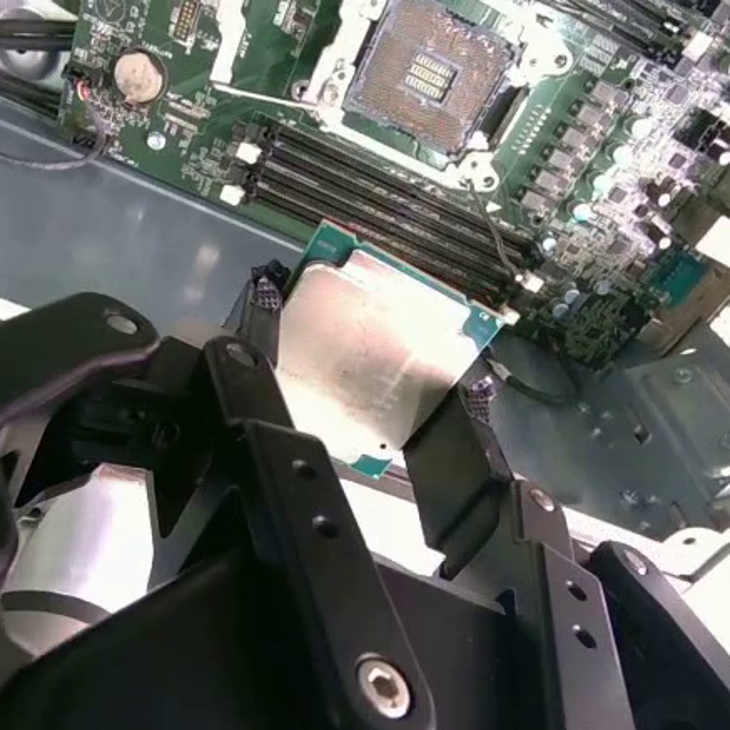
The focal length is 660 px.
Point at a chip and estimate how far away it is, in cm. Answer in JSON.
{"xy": [433, 67], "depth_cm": 27.5}
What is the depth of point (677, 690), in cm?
9.7
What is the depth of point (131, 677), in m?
0.062
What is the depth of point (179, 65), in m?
0.281
